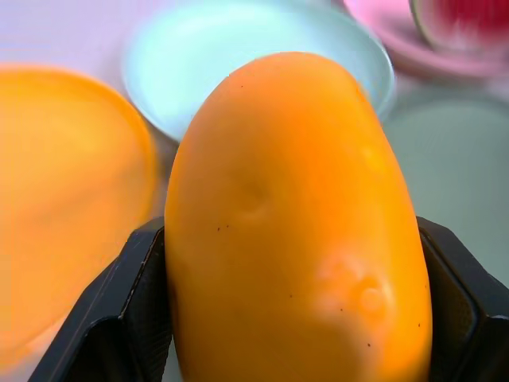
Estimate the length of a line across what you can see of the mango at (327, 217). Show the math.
Real size ≈ 5.8 cm
Edges: (165, 217), (415, 217)
Size in the image = 415 − 165 = 250 px
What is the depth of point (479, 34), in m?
0.252
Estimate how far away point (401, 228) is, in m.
0.064
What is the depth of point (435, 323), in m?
0.068
